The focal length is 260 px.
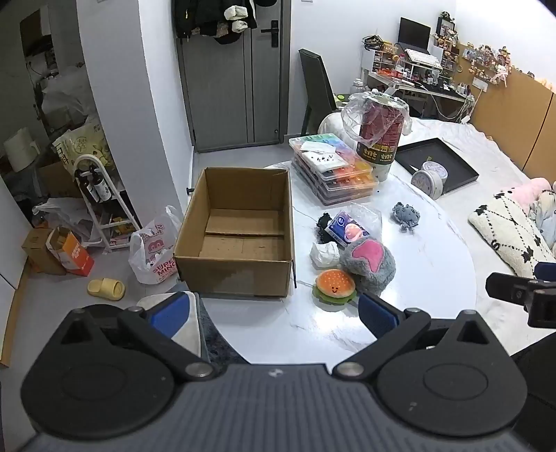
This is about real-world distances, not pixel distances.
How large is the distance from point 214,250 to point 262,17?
68.54 inches

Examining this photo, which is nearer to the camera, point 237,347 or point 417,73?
point 237,347

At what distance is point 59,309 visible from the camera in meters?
1.025

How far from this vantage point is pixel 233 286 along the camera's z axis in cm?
35.6

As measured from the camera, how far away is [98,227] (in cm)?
115.6

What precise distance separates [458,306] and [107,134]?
1270 mm

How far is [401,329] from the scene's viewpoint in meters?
0.076

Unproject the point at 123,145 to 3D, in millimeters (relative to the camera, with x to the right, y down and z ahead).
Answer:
(-649, -372, 924)

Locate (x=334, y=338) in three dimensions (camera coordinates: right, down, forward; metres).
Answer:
(0.086, 0.153, 0.345)

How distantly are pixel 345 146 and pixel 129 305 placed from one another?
117.0 centimetres

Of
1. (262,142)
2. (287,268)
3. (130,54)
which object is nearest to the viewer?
(287,268)

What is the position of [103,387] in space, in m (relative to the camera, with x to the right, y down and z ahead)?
(-0.041, 0.037, 0.044)

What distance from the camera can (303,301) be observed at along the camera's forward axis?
0.386 meters

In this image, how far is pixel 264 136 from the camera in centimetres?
207.0

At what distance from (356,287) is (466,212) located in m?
0.908

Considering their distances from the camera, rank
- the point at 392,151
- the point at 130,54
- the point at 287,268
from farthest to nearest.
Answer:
1. the point at 130,54
2. the point at 392,151
3. the point at 287,268

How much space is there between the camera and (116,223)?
3.891 ft

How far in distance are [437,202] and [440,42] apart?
1.814 meters

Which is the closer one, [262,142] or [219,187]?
[219,187]

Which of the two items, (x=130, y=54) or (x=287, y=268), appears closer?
(x=287, y=268)

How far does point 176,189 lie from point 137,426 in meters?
1.276

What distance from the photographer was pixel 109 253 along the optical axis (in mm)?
1298

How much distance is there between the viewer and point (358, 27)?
1.438m
